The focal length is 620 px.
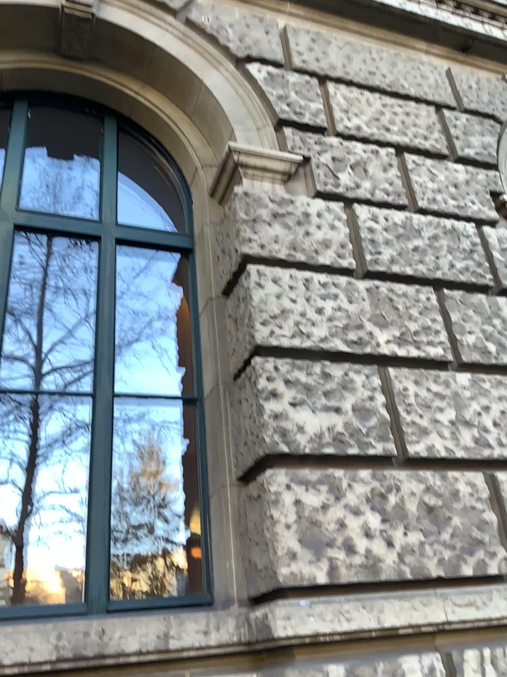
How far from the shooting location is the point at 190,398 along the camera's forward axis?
332cm

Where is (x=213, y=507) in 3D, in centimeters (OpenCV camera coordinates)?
(-18, 77, 287)

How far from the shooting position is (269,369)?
9.08ft

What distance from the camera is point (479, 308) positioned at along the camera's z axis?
11.2ft

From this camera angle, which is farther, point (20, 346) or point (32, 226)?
point (32, 226)

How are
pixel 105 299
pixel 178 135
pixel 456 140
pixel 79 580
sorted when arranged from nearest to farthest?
pixel 79 580 < pixel 105 299 < pixel 178 135 < pixel 456 140

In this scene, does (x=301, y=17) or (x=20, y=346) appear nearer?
(x=20, y=346)

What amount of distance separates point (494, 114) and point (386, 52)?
0.91 m

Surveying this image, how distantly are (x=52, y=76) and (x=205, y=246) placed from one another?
1473 millimetres

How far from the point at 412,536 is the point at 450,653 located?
1.46 feet

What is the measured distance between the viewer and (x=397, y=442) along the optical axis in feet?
9.31

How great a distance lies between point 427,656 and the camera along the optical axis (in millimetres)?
2383

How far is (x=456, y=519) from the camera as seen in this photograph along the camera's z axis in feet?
8.98

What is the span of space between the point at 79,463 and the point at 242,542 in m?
0.88

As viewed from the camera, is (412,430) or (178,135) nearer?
(412,430)

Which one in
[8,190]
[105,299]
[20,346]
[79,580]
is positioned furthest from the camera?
[8,190]

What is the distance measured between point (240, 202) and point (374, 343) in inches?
41.0

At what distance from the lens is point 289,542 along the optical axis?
244cm

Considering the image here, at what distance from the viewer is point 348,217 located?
11.3ft

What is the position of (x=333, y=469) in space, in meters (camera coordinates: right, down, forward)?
(0.34, 0.55, 2.65)

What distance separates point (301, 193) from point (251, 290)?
2.60ft

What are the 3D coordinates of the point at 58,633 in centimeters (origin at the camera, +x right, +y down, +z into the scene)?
(-70, 106, 228)

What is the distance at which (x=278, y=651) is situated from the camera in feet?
7.99
